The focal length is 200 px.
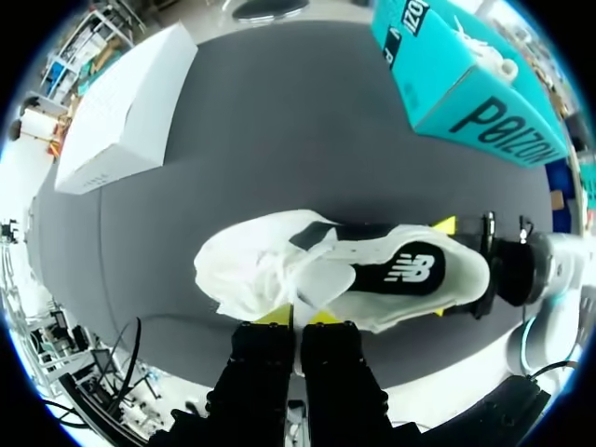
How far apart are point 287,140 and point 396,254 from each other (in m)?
0.186

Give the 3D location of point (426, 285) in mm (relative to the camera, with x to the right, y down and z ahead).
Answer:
(141, 63, 179)

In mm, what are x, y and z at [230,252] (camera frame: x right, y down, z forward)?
(-66, 23, 181)

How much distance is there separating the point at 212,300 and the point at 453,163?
0.401 metres

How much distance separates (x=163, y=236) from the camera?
24.2 centimetres

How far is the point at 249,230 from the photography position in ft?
0.620

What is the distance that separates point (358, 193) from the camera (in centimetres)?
22.5

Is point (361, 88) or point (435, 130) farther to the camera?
point (361, 88)

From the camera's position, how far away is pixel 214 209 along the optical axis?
0.236 metres

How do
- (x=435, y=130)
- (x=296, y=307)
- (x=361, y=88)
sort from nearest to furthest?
(x=296, y=307) < (x=435, y=130) < (x=361, y=88)

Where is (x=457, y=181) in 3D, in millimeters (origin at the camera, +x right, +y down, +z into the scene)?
(236, -70, 216)

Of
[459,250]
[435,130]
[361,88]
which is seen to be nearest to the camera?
[459,250]

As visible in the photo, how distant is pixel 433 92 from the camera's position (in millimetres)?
142

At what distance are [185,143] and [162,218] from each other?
0.116 metres

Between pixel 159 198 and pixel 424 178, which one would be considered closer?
pixel 424 178

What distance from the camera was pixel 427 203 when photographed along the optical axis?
0.720 ft

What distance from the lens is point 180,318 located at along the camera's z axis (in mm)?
241

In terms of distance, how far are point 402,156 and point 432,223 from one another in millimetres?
96

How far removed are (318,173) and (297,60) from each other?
8.14 inches

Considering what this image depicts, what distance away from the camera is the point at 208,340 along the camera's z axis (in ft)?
0.780

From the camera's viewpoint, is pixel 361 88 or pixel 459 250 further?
pixel 361 88

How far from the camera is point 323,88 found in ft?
0.748

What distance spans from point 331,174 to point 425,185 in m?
0.129
